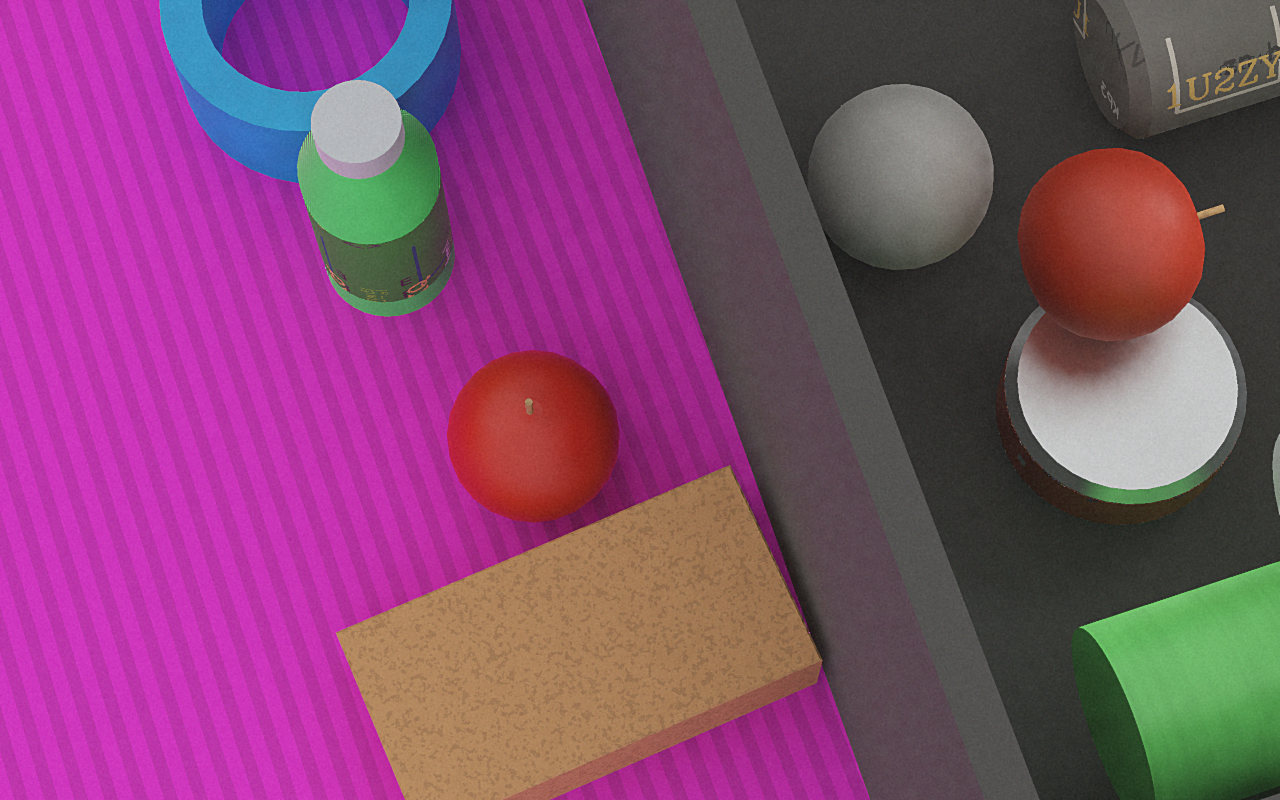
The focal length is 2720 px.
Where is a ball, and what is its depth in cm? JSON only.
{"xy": [900, 176], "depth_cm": 94.8}
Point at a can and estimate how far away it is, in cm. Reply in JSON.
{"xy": [1121, 415], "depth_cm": 94.9}
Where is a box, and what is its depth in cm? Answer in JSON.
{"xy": [584, 651], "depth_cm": 92.5}
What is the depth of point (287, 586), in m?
0.971
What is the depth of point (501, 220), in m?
1.015
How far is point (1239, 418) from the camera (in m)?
0.951
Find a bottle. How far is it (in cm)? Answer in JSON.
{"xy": [376, 200], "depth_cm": 91.5}
